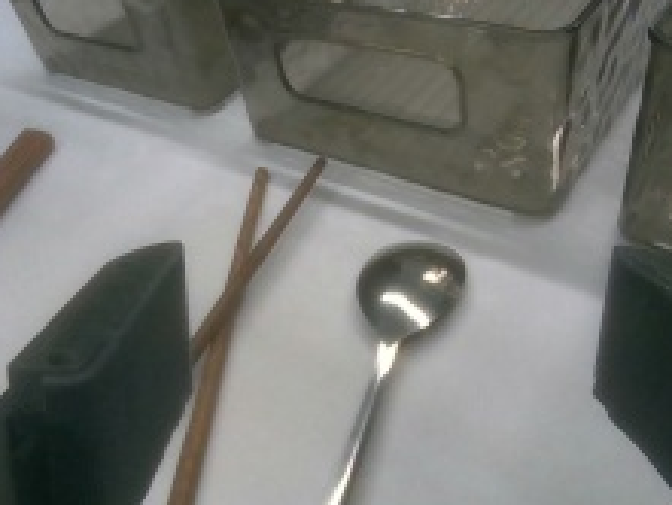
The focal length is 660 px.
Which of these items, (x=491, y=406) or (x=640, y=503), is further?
(x=491, y=406)

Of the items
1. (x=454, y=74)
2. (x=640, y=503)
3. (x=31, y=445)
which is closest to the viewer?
(x=31, y=445)

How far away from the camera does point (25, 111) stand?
1.235 ft

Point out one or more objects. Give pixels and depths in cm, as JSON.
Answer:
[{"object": "spoon", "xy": [405, 290], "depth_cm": 23.4}]

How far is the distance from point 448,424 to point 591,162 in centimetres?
13.3

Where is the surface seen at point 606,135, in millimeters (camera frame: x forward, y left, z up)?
(277, -114, 49)

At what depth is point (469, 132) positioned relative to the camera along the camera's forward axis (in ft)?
0.77

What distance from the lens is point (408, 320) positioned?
22.5 centimetres

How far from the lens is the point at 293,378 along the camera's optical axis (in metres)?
0.22

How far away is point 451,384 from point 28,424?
0.510 ft

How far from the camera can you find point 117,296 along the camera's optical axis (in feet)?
0.27

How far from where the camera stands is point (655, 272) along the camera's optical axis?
0.288 feet

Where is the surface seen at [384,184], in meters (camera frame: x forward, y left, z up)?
(0.279, -0.021, 0.029)

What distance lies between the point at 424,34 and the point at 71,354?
0.593 ft

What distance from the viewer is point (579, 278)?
0.23 meters

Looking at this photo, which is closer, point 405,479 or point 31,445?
point 31,445

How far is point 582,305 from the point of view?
21.8cm

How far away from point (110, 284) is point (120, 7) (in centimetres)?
27.9
